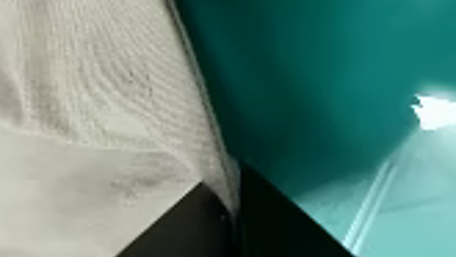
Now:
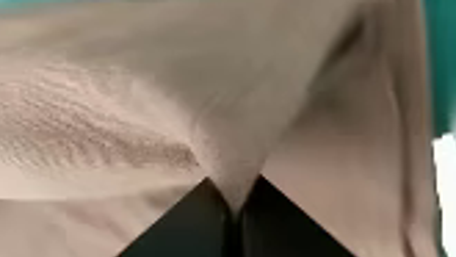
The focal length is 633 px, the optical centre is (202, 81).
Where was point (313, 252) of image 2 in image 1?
on the gripper
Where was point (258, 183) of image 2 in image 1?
on the gripper
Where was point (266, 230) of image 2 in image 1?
on the gripper
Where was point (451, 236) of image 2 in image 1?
out of view
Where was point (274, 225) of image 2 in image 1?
on the gripper
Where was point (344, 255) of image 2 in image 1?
on the gripper
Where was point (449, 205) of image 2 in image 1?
out of view
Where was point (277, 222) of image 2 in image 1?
on the gripper
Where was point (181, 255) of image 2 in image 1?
on the gripper
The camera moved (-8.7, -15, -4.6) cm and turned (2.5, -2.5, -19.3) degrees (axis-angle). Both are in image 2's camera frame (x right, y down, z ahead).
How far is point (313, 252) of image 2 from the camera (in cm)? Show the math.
Match in image 1: it moves with the camera, so can't triangulate
Depth ≈ 11.3 cm
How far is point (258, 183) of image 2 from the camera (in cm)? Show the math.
Match in image 1: it moves with the camera, so can't triangulate
Depth ≈ 15.0 cm
